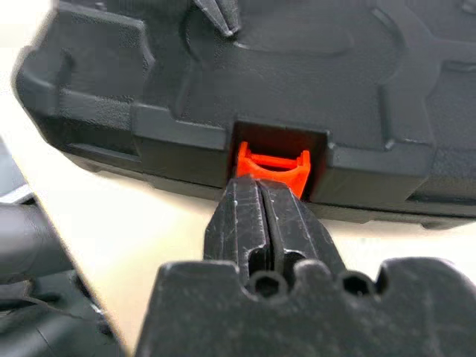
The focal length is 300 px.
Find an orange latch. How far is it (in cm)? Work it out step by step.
Position in the image: (271, 163)
Edges: (236, 165), (309, 174)
Size in pixels = √((309 - 236)² + (174 - 165)²) = 74 px
True size ≈ 2.4 cm
Depth = focal length · true size / size in pixels = 300 · 2.4 / 74 = 9.7 cm
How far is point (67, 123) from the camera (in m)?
0.113
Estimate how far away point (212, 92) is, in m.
0.114
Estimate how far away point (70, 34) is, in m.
0.123
